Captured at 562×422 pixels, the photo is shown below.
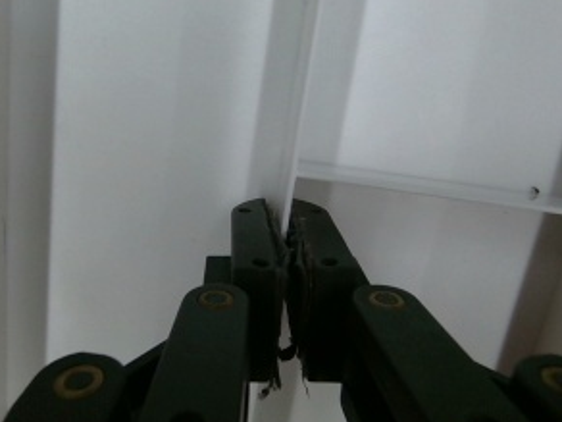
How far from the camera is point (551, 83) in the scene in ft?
0.353

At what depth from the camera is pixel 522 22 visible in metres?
0.105

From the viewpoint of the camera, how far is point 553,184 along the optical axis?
11.0cm

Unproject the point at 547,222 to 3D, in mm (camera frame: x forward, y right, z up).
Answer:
(110, 66, -3)

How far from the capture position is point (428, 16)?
0.340 ft

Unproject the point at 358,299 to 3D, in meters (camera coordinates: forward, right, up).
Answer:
(0.071, 0.013, -0.015)

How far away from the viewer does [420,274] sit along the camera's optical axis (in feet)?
0.382

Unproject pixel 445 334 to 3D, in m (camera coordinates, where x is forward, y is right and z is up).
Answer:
(0.064, 0.024, -0.018)

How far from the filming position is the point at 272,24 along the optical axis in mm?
104

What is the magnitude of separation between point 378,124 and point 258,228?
0.145ft

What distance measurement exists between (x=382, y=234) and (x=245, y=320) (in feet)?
0.188

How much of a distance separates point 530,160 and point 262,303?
7.9 centimetres

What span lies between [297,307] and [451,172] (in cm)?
5.7

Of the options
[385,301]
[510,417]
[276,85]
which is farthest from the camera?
[276,85]

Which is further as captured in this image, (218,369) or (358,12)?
(358,12)

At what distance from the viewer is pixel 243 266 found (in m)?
0.075

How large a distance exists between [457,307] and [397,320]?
0.200ft

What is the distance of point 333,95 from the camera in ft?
0.332

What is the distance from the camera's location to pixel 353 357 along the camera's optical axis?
2.85 inches

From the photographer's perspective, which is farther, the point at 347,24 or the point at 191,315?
the point at 347,24

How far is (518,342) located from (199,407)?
0.103 m

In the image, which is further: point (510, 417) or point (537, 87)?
point (537, 87)

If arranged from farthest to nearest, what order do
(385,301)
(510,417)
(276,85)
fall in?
(276,85), (385,301), (510,417)
